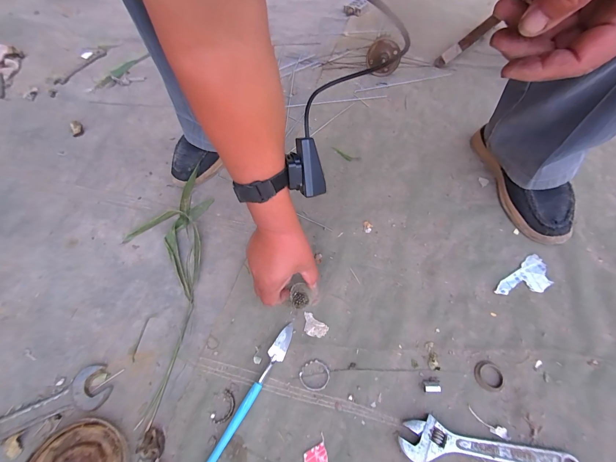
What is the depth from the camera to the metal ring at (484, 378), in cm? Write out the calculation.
Edge pixels: (488, 360), (488, 391)
Physical size across the view: about 4.0 cm
Size in pixels = 391 - 360 = 31 px
Focal length: about 290 px
Depth = focal length * physical size / size in pixels = 290 * 4.0 / 31 = 37.4 cm
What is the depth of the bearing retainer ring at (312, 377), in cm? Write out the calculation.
Edge pixels: (314, 358), (314, 391)
Physical size across the view: about 4.4 cm
Size in pixels = 391 - 358 = 33 px
Depth = focal length * physical size / size in pixels = 290 * 4.4 / 33 = 38.7 cm
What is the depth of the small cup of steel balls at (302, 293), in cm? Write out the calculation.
Edge pixels: (289, 293), (316, 293)
Physical size across the view: about 4.1 cm
Size in pixels = 316 - 289 = 27 px
Depth = focal length * physical size / size in pixels = 290 * 4.1 / 27 = 44.0 cm
